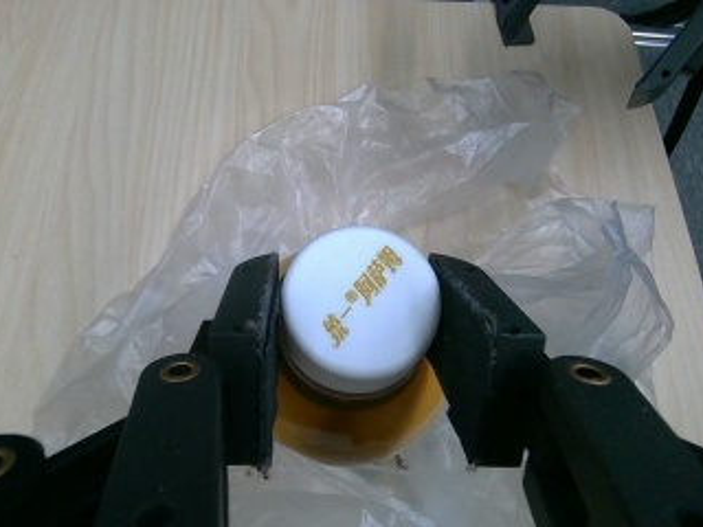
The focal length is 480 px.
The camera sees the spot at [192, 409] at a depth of 6.3 centimetres.
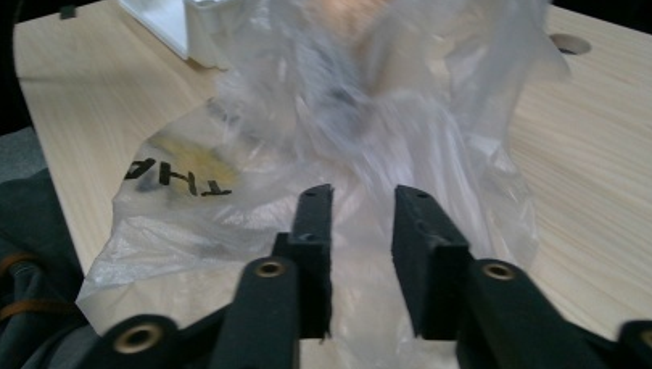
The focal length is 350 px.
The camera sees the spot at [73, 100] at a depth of 37.6 centimetres.
